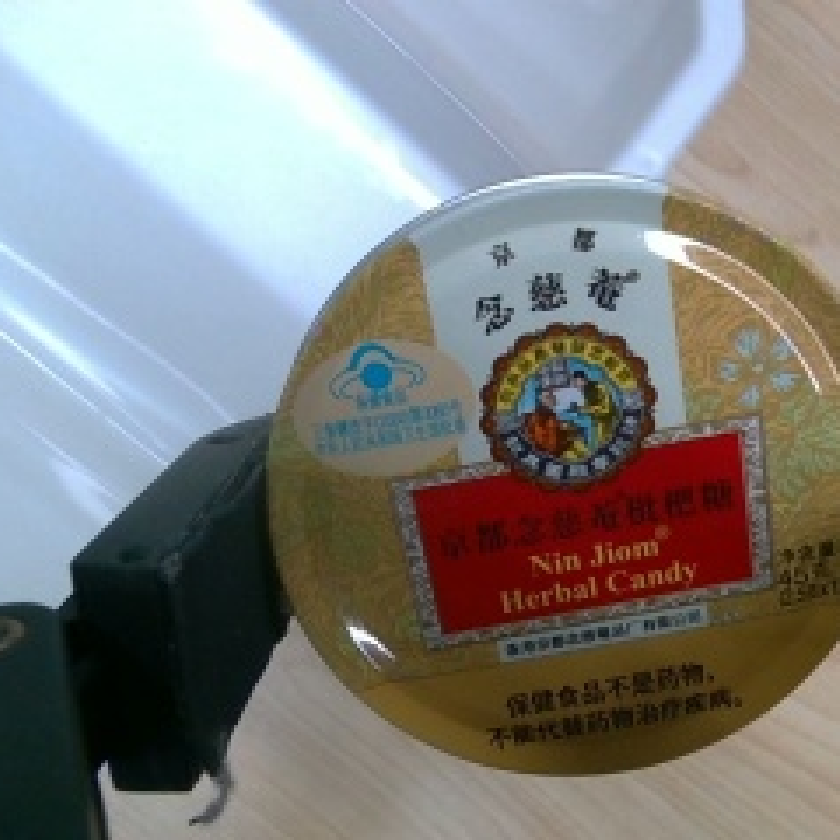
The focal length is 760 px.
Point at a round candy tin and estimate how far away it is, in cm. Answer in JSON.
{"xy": [582, 446], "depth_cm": 7.8}
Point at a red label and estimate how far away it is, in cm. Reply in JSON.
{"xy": [537, 551], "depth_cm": 8.0}
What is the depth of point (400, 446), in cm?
7.8
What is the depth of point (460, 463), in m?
0.08
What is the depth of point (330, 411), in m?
0.08
